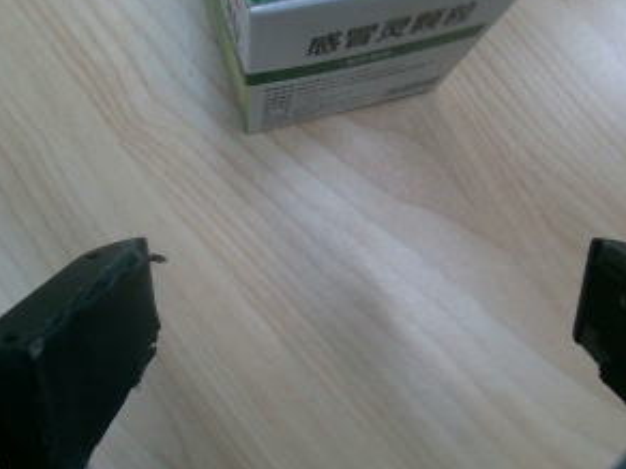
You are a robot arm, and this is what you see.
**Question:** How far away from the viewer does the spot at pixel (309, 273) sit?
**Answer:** 16.1cm

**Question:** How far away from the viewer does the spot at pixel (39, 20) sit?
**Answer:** 16.2cm

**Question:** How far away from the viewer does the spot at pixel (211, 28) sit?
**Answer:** 16.9cm

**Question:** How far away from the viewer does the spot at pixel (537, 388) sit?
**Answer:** 16.6cm

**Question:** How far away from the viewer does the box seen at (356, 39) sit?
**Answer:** 11.8cm

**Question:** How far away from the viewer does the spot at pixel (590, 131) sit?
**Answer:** 18.4cm

